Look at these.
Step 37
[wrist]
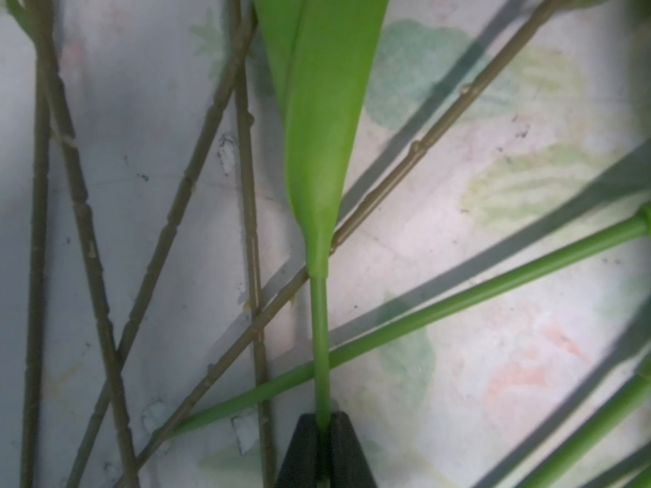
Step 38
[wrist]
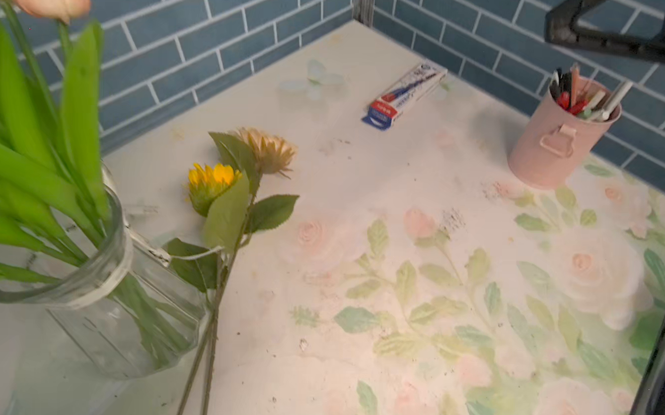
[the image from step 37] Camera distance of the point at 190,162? It's 0.093 m away.
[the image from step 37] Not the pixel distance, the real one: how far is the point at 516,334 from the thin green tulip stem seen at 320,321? Roughly 0.061 m in a straight line.
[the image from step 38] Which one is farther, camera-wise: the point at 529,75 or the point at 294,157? The more distant is the point at 529,75.
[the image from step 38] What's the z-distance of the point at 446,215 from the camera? About 0.464 m.
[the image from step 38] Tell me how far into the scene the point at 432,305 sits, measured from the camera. Roughly 0.388 m.
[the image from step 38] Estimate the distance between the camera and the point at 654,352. The point at 654,352 sits about 0.365 m away.
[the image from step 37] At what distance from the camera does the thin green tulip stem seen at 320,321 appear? Around 0.078 m.
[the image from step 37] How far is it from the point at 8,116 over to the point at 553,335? The distance is about 0.197 m.
